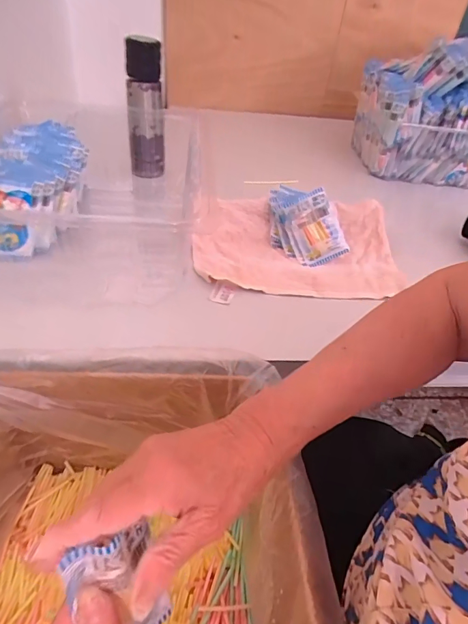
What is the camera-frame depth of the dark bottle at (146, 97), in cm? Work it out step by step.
Opposite edges: (142, 36), (148, 178)
Physical span across the line of sight ≈ 26.8 cm
Span in the image = √((148 - 142)² + (178 - 36)²) = 142 px
Focal length ≈ 390 px
Distance = focal length × physical span / span in the image = 390 × 26.8 / 142 = 73.6 cm
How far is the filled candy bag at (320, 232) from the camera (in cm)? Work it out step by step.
Opposite edges: (307, 193), (330, 261)
Physical span across the line of sight ≈ 10.7 cm
Span in the image = √((330 - 307)² + (261 - 193)²) = 72 px
Distance = focal length × physical span / span in the image = 390 × 10.7 / 72 = 58.0 cm
